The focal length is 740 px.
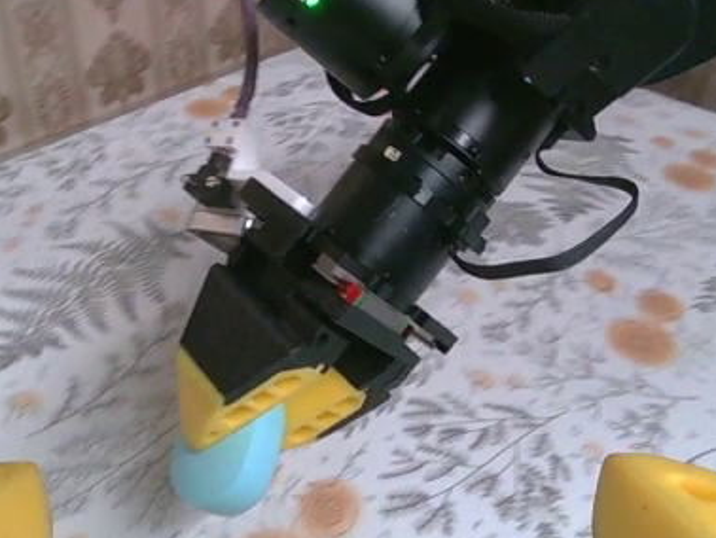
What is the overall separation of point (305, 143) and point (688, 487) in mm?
553

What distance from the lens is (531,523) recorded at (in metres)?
0.36

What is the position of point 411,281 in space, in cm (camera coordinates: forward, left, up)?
(28.6, -2.0, -0.4)

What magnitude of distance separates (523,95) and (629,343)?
229 mm

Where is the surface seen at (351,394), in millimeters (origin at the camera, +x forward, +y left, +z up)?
(309, 3, -52)

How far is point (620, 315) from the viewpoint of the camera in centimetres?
47.3

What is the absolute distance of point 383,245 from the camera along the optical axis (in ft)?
0.91

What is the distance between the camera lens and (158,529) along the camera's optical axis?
1.102 feet

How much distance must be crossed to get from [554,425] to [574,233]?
18.0 centimetres

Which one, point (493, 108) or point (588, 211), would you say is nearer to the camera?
point (493, 108)

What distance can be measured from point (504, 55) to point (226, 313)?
0.472ft

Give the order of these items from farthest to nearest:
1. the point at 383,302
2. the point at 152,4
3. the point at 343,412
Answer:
the point at 152,4 → the point at 343,412 → the point at 383,302

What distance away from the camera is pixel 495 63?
0.915 feet

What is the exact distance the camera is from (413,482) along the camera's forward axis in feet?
1.21

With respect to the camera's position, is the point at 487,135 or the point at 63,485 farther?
the point at 63,485

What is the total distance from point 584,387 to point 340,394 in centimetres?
17.7

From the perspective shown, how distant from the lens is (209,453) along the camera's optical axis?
288mm

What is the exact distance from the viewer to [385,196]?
27.9 cm

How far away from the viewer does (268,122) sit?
2.093 feet

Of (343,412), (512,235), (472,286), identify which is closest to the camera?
(343,412)

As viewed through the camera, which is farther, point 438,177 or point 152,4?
point 152,4

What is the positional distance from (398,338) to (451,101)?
0.09m

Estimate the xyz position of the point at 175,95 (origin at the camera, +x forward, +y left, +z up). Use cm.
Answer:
(66.6, 16.9, 16.1)
